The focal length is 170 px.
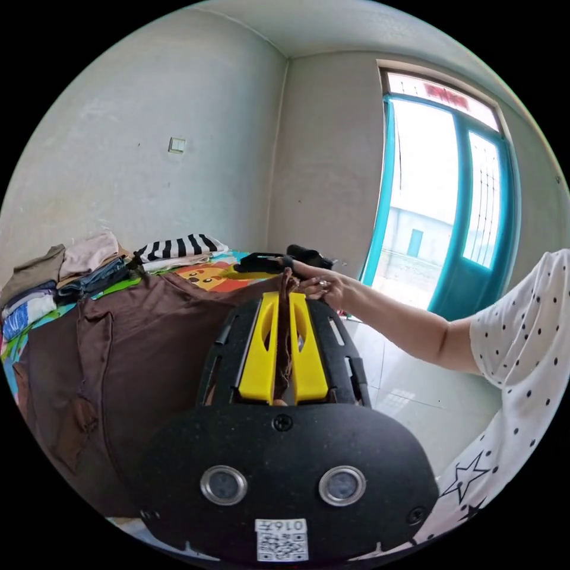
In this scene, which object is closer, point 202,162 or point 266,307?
point 266,307

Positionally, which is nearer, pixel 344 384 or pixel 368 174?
pixel 344 384

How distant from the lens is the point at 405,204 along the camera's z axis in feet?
5.648

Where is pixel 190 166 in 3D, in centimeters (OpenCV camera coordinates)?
(-88.0, -113.0, 112.8)

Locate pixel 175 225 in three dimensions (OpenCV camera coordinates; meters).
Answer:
(-1.001, -0.585, 1.247)

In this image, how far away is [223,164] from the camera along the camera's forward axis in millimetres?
1401

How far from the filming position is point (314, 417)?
0.152 feet

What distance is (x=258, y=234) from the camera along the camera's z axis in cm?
225.2

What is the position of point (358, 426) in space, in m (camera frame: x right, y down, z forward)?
(0.024, 0.046, 0.042)

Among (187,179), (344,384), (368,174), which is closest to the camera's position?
(344,384)

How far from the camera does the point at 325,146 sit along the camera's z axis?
1674mm

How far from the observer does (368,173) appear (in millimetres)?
1625

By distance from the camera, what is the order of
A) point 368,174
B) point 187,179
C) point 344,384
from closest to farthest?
point 344,384 → point 187,179 → point 368,174

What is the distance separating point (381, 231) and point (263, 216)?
1628mm

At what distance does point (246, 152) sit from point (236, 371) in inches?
89.88

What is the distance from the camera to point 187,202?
49.83 inches

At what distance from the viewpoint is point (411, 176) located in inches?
60.74

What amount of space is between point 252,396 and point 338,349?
0.046 metres

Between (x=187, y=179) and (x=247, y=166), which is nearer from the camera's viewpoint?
(x=187, y=179)

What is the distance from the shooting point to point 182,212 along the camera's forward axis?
4.137 feet

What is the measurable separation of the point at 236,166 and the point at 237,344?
2111 millimetres

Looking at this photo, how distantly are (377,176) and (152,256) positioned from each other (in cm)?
240.0

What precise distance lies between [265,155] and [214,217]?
1.171 meters
